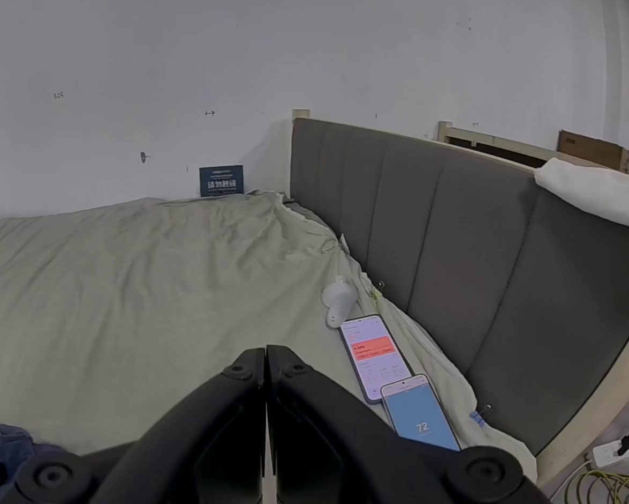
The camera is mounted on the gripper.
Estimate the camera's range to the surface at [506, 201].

31.5 centimetres.

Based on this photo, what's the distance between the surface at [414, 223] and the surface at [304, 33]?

98.1 centimetres.

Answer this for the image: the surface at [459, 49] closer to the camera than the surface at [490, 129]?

Yep.

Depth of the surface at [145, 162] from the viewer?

100.2 centimetres.

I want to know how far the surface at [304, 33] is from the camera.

99.9 centimetres.

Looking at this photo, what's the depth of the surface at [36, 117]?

73.7 centimetres.

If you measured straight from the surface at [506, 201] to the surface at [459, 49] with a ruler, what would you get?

148.1 centimetres.

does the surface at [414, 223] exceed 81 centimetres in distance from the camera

Nope.

